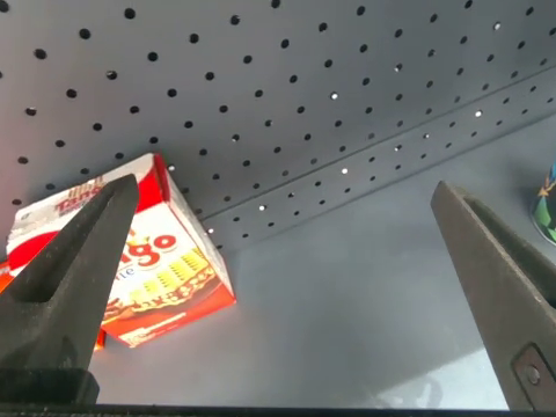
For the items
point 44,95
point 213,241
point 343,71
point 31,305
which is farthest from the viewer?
point 213,241

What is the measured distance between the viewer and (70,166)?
0.23m

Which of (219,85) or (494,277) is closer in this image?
(494,277)

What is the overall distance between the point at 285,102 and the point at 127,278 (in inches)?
6.16

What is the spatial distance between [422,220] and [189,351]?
0.22 m

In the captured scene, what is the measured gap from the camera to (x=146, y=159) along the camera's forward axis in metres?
0.23

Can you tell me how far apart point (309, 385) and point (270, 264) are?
104 mm

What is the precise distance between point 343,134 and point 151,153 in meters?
0.14

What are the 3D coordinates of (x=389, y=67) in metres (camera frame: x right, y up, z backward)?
(0.077, 0.097, -0.268)

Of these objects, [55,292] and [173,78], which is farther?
[173,78]

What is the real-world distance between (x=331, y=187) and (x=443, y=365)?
6.13 inches

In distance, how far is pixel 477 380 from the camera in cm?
24.5

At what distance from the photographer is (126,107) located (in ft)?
0.73

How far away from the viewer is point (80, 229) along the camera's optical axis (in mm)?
92

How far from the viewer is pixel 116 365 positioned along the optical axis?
30.0cm

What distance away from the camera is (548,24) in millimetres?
295

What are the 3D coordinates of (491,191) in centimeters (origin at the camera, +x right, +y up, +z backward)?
(18.0, 1.4, -33.2)

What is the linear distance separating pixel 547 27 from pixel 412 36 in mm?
119

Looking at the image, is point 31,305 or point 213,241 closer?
point 31,305

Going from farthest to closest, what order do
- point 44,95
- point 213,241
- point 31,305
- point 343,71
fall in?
1. point 213,241
2. point 343,71
3. point 44,95
4. point 31,305

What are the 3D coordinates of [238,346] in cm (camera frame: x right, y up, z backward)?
(-3.0, -10.5, -28.9)

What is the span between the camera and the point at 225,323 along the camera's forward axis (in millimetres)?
304

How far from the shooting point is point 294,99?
25.9 cm
